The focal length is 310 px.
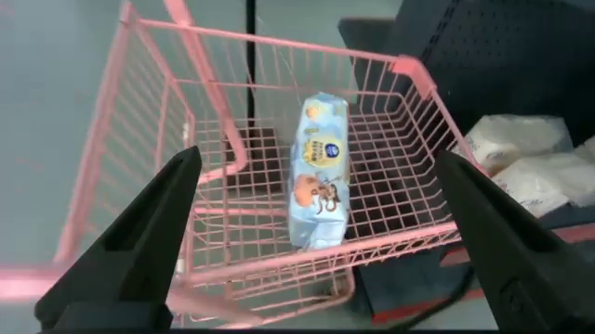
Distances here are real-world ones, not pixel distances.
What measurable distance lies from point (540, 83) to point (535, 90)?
0.060 ft

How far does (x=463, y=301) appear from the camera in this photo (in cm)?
86.6

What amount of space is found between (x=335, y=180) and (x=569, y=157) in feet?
1.297

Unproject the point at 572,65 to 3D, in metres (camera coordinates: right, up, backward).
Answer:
(0.557, 0.215, -0.609)

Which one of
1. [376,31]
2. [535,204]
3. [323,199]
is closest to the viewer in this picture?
[323,199]

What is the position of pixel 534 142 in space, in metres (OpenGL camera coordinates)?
(0.380, 0.047, -0.482)

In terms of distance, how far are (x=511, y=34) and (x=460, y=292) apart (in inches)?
26.91

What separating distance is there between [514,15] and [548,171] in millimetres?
252

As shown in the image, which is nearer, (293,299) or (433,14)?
(433,14)

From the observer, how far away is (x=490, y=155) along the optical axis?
499 millimetres

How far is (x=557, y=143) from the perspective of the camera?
0.486 m

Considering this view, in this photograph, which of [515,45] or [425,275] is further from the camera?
[425,275]

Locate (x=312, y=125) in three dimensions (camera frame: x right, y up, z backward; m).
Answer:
(0.022, 0.062, -0.410)

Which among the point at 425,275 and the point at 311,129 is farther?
the point at 425,275

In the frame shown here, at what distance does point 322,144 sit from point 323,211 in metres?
0.095

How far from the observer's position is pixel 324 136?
397 mm

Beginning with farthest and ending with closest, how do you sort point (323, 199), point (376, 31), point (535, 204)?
point (376, 31), point (535, 204), point (323, 199)

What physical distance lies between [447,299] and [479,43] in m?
0.683

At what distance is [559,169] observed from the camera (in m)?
0.452

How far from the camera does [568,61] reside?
59.7 cm

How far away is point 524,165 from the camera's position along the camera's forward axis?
0.447 meters

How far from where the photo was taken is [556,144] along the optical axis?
48.7 cm

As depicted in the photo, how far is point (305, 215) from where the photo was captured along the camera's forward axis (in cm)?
34.3
